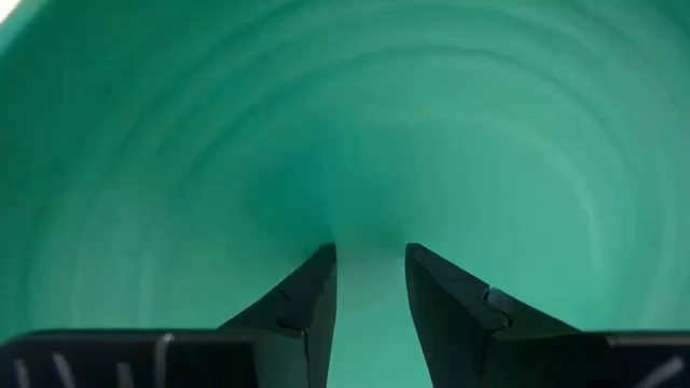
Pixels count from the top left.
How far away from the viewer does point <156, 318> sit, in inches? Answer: Estimated at 4in.
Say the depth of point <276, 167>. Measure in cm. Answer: About 11cm from the camera.
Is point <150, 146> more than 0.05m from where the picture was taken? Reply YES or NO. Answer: YES
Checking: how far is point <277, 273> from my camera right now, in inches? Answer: 4in, roughly.
